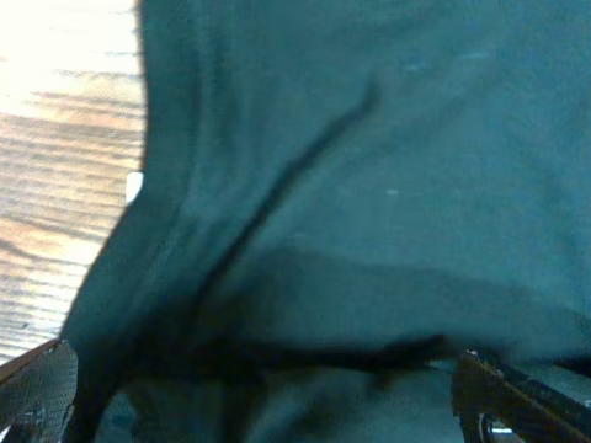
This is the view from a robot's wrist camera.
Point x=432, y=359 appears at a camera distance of 219 mm.
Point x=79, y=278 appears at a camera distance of 161 mm.
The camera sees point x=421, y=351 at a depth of 215 mm.
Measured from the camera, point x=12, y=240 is 152 mm away.
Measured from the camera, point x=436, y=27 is 201 mm away.
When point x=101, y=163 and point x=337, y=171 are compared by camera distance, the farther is point x=337, y=171.
